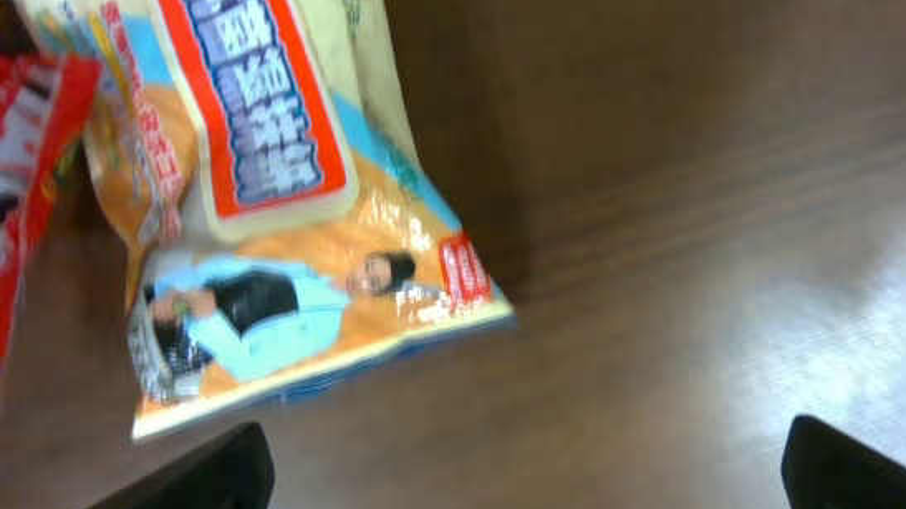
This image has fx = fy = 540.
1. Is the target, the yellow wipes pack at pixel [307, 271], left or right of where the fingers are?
left
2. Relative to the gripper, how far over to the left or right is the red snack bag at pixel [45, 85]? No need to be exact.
15 cm left
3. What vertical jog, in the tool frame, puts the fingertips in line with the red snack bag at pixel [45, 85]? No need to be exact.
5 cm up
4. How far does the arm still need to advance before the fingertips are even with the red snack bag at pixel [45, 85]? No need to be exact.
10 cm
